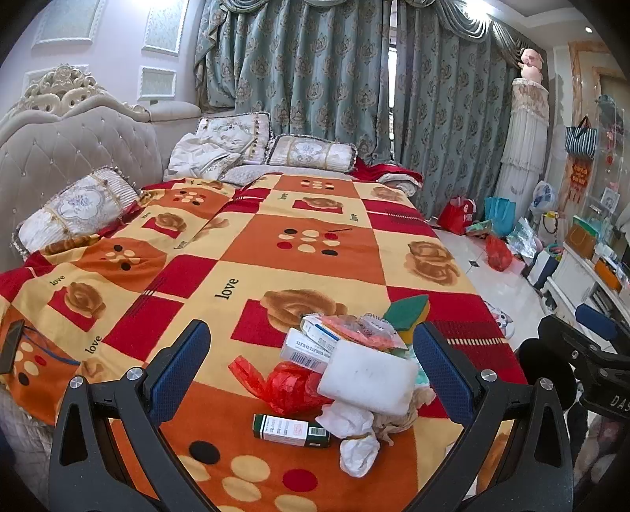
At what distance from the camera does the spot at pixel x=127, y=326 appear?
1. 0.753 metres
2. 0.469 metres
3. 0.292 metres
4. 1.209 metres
3
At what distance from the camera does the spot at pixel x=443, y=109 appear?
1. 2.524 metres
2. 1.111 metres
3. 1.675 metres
3
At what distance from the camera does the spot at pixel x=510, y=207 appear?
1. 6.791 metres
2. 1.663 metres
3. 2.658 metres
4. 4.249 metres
2
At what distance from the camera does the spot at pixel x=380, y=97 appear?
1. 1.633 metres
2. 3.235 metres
1
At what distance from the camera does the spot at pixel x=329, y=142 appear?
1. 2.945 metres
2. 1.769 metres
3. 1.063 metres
2
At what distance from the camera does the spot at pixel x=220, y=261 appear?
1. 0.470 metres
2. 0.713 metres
1
